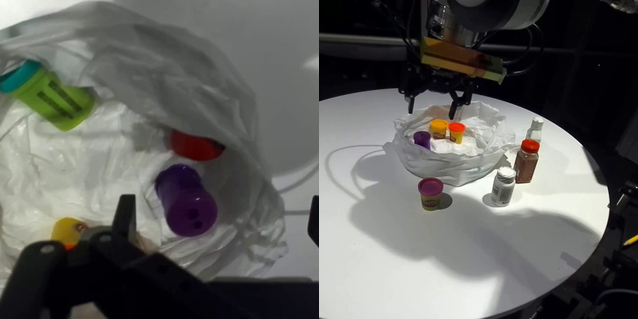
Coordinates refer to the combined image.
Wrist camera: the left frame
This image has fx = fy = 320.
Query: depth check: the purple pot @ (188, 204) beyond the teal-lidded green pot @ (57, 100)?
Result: yep
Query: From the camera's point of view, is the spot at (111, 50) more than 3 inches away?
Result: yep
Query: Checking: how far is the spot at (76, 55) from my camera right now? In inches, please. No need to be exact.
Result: 8 inches.
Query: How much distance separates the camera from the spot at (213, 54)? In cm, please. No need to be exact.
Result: Depth: 22 centimeters.
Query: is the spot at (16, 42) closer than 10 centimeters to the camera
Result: nope
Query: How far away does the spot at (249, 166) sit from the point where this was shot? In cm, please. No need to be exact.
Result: Close to 27 centimeters.
